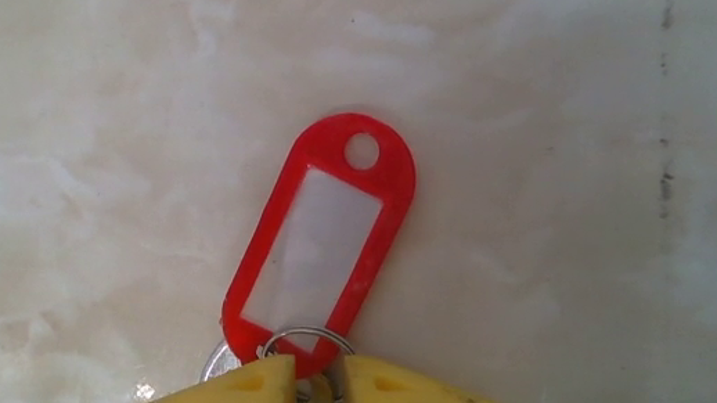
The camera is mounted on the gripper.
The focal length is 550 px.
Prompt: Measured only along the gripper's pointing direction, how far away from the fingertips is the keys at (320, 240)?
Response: 12 mm

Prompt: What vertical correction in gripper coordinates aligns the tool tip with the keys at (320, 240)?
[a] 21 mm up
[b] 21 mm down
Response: a

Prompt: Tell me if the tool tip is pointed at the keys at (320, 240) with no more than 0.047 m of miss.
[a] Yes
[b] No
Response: a

